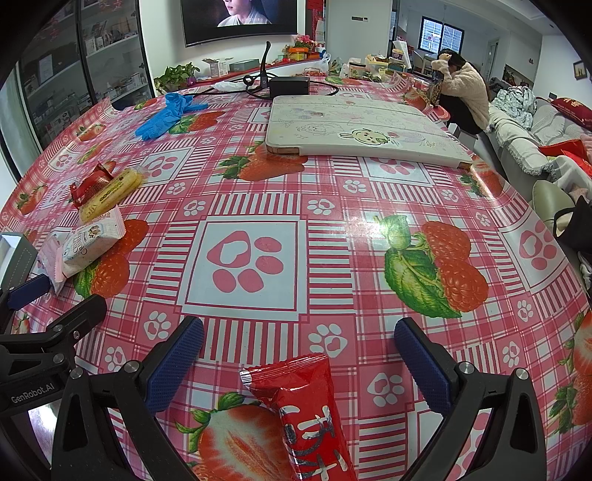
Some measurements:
camera to the white folded mat at (363, 130) distance pls
Reply in plain English. Answer: 22.1 cm or so.
Do you think the red snack packet at (307, 411) or the black power brick at (289, 86) is closer to the camera? Reply in plain English. Answer: The red snack packet is the nearer one.
Where along the depth axis is point (157, 374), counting from the camera? Reply in plain English. Answer: Maybe 6.1 cm.
Looking at this photo, what's the depth of point (184, 265)? Reply in plain English. Answer: About 13.2 cm.
Looking at this photo, what's the depth of the large table at (259, 207)? Reply in plain English. Answer: Roughly 16.1 cm.
How much distance separates the camera from point (269, 227)? Reply in plain English. Answer: It's 15.0 cm away.
For this image, determine the depth of point (234, 246). Reply in plain English. Answer: I'd say 14.1 cm.
camera to point (214, 288) distance pls
Reply in plain English. Answer: Its depth is about 12.4 cm.
